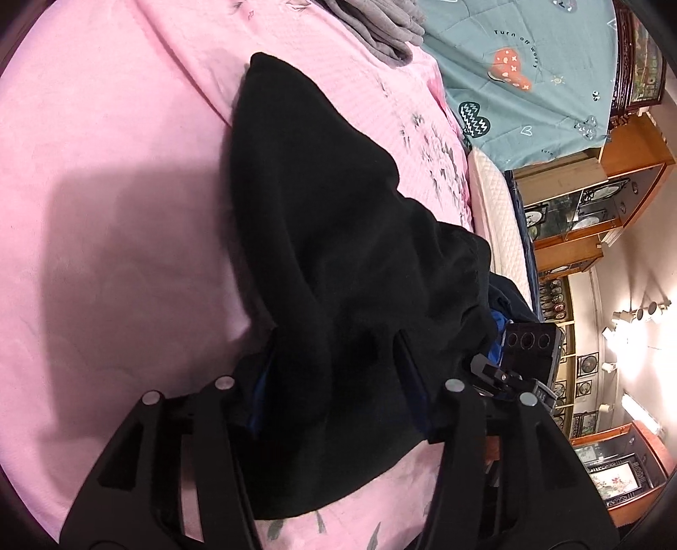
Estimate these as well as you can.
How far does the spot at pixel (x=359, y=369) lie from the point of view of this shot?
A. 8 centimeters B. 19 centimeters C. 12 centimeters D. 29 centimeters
C.
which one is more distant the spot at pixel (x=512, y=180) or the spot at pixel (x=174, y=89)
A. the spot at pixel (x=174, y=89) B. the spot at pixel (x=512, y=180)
B.
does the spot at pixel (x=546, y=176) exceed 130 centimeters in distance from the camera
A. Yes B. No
B.
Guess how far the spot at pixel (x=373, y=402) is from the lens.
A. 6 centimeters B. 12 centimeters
B.
